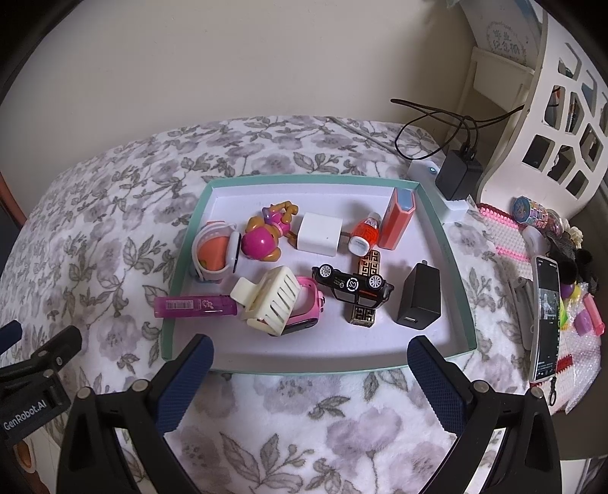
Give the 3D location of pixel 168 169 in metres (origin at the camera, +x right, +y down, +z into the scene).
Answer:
(-0.261, -0.183, 0.351)

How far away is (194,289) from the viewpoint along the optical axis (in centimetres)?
23.0

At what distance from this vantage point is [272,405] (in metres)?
0.177

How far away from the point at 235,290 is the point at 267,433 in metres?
0.131

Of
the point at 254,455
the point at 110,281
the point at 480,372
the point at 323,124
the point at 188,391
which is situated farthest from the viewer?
the point at 323,124

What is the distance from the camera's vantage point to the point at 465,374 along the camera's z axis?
187 millimetres

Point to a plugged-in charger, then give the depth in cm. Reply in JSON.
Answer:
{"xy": [456, 175], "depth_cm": 24.4}

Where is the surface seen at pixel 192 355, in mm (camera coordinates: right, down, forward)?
(-47, 36, 83)

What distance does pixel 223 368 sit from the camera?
0.191m

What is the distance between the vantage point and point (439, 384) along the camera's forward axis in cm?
7.2

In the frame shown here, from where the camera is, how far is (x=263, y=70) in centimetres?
37.0

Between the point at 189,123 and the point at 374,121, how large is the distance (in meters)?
0.456

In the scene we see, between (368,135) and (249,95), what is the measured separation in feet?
0.941

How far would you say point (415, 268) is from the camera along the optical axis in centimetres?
21.0

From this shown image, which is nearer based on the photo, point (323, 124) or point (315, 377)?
point (315, 377)

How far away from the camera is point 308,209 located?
0.291 meters

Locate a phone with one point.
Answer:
[547, 319]

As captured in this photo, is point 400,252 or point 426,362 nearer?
point 426,362

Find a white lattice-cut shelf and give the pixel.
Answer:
(562,125)

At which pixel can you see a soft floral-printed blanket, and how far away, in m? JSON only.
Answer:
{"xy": [304, 425], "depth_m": 0.168}

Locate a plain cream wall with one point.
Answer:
(265, 57)

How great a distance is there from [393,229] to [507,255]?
24.8 cm
